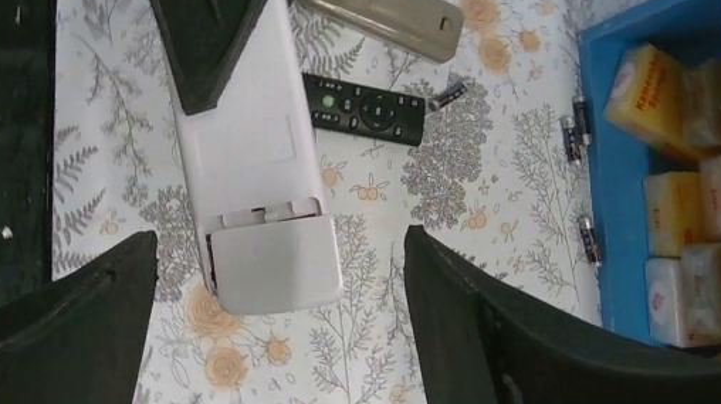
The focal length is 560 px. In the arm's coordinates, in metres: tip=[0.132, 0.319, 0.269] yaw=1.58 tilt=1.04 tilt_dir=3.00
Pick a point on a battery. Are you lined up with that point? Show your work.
Battery: at (586, 228)
Spot straight below the gripper: (238, 246)
Offset right in the picture ≈ 0.326 m
Offset up in the picture ≈ 0.019 m
Picture right, in the arm's axes = (cos(yaw), sin(yaw)) = (cos(1.58), sin(1.58)) = (-0.009, 1.000)
Picture up, in the arm's axes = (-sin(yaw), cos(yaw)) = (-1.000, -0.009)
Move = offset right * picture right + offset up * picture up = 0.326 * (-0.009, 1.000) + 0.019 * (-1.000, -0.009) = (-0.022, 0.326) m
Target = tip + move = (0.132, 0.319) + (-0.022, 0.326) = (0.110, 0.645) m
Length of the move = sqrt((-0.022)^2 + 0.326^2) = 0.327 m
Lined up (within 0.02 m)? 0.327 >= 0.02, so no
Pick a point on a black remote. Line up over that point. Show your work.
Black remote: at (344, 108)
Spot straight below the gripper: (238, 246)
Offset right in the picture ≈ 0.105 m
Offset up in the picture ≈ 0.105 m
Picture right, in the arm's axes = (cos(yaw), sin(yaw)) = (cos(1.58), sin(1.58)) = (-0.009, 1.000)
Picture up, in the arm's axes = (-sin(yaw), cos(yaw)) = (-1.000, -0.009)
Move = offset right * picture right + offset up * picture up = 0.105 * (-0.009, 1.000) + 0.105 * (-1.000, -0.009) = (-0.106, 0.104) m
Target = tip + move = (0.132, 0.319) + (-0.106, 0.104) = (0.026, 0.423) m
Length of the move = sqrt((-0.106)^2 + 0.104^2) = 0.148 m
Lined up already (within 0.02 m)? 0.148 >= 0.02, so no
